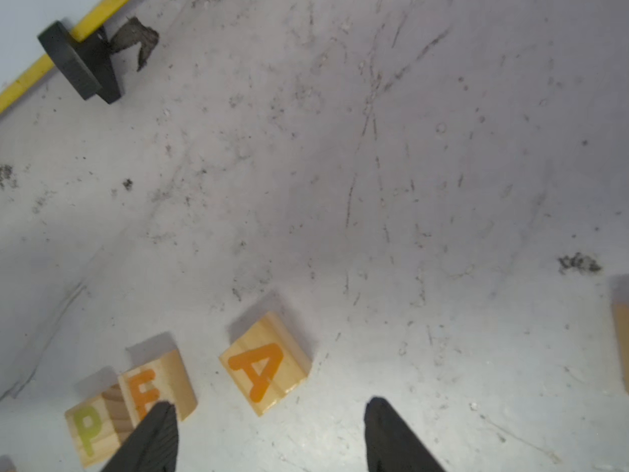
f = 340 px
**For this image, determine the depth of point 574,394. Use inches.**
5.5 inches

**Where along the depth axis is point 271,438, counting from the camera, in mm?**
163 millimetres

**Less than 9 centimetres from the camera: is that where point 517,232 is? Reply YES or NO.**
NO

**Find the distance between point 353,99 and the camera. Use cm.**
15.1 centimetres

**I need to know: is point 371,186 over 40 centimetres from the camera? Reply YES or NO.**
NO

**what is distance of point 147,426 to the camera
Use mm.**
78 millimetres

